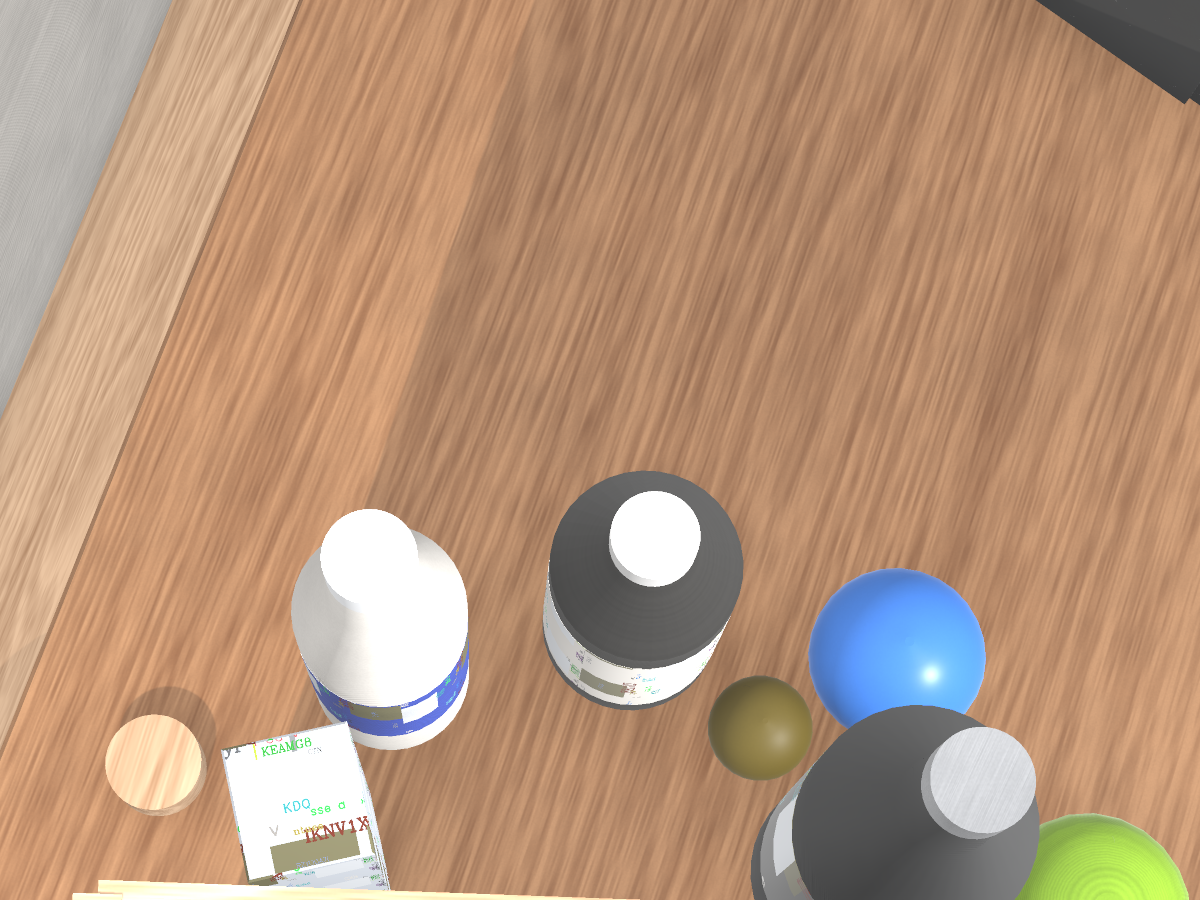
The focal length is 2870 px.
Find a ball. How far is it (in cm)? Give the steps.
Pixel: (895, 646)
Edges: (808, 656), (981, 633)
Span in pixels = √((981 − 808)² + (656 − 633)²) = 175 px
True span ≈ 6.5 cm
Depth = focal length × true span ÷ span in pixels = 2870 × 6.5 ÷ 175 = 106.6 cm
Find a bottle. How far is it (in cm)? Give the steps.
Pixel: (639, 588)
Edges: (550, 553), (725, 626)
Span in pixels = √((725 − 550)² + (626 − 553)²) = 190 px
True span ≈ 6.6 cm
Depth = focal length × true span ÷ span in pixels = 2870 × 6.6 ÷ 190 = 99.7 cm
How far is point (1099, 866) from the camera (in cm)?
103.7
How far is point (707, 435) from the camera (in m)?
1.137
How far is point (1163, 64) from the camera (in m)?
1.160
